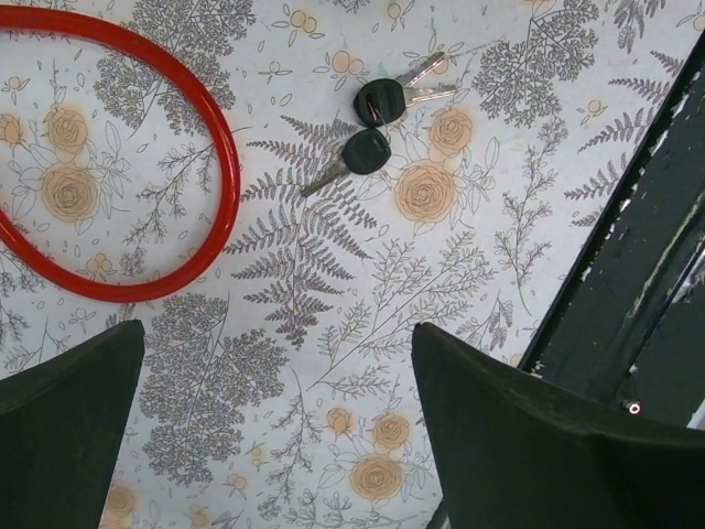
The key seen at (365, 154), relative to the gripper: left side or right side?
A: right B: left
A: right
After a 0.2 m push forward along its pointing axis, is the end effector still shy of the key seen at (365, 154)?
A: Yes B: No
B: No
